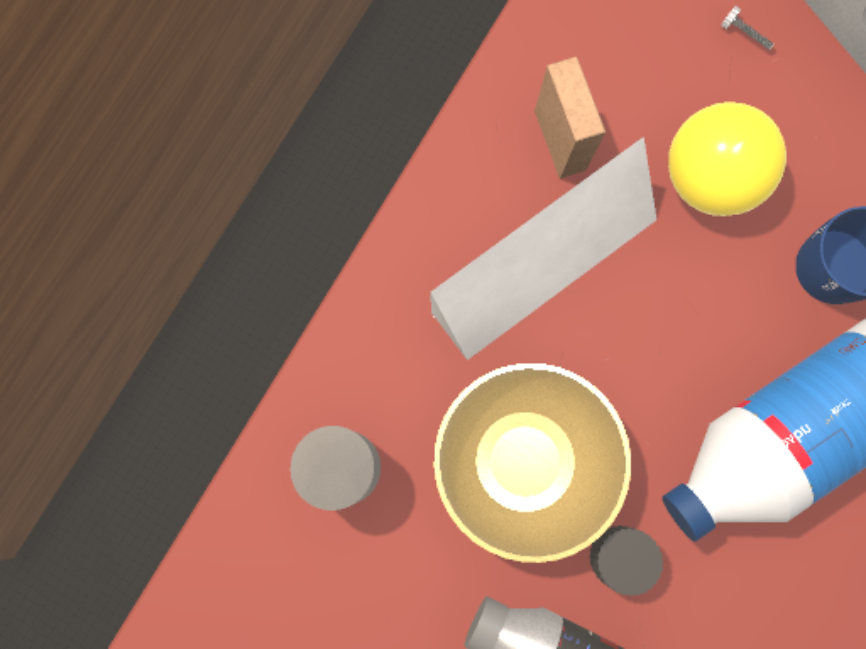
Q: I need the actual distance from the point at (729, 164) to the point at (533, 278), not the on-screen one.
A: 13 cm.
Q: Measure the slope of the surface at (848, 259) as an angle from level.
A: 0°.
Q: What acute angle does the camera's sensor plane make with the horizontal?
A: 9°.
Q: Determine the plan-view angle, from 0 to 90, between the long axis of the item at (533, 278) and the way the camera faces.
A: 55°.
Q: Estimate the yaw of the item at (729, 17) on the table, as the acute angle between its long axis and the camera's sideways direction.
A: 39°.
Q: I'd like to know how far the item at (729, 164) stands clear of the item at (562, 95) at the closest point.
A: 4 cm.
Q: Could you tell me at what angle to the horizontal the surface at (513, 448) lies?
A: 0°.
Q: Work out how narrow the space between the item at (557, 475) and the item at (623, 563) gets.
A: 1 cm.
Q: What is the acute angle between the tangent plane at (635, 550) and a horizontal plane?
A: 0°.
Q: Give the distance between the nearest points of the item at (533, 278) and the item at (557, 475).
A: 3 cm.
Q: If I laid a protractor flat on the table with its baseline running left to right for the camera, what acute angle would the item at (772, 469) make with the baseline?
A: 33°.
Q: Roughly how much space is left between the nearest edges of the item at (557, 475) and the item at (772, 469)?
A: 2 cm.
